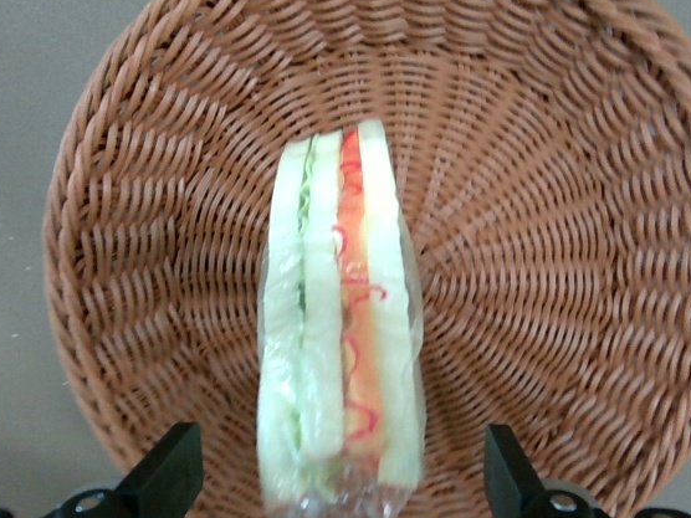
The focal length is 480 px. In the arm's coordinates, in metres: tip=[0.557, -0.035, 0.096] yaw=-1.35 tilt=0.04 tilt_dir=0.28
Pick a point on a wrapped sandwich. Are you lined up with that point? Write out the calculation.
Wrapped sandwich: at (343, 333)
Going straight down, the gripper lands at: (346, 431)
Error right in the image ~ 0.000 m
Error up in the image ~ 0.037 m
Image right, in the arm's axes = (cos(yaw), sin(yaw)) = (cos(-1.35), sin(-1.35)) = (0.219, -0.976)
Image up, in the arm's axes = (-sin(yaw), cos(yaw)) = (0.976, 0.219)
Move = error right * image right + error up * image up = 0.000 * (0.219, -0.976) + 0.037 * (0.976, 0.219) = (0.036, 0.008) m
New position = tip + move = (0.557, -0.035) + (0.036, 0.008) = (0.593, -0.027) m
Distance to move = sqrt(0.036**2 + 0.008**2) = 0.037 m
Lined up (within 0.02 m)? 0.037 >= 0.02, so no
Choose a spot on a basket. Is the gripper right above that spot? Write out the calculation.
Basket: at (578, 159)
Going straight down, the gripper lands at: (346, 431)
Error right in the image ~ 0.109 m
Error up in the image ~ 0.098 m
Image right, in the arm's axes = (cos(yaw), sin(yaw)) = (cos(-1.35), sin(-1.35)) = (0.219, -0.976)
Image up, in the arm's axes = (-sin(yaw), cos(yaw)) = (0.976, 0.219)
Move = error right * image right + error up * image up = 0.109 * (0.219, -0.976) + 0.098 * (0.976, 0.219) = (0.120, -0.085) m
New position = tip + move = (0.557, -0.035) + (0.120, -0.085) = (0.677, -0.120) m
Distance to move = sqrt(0.120**2 + (-0.085)**2) = 0.147 m
Lined up (within 0.02 m)? 0.147 >= 0.02, so no
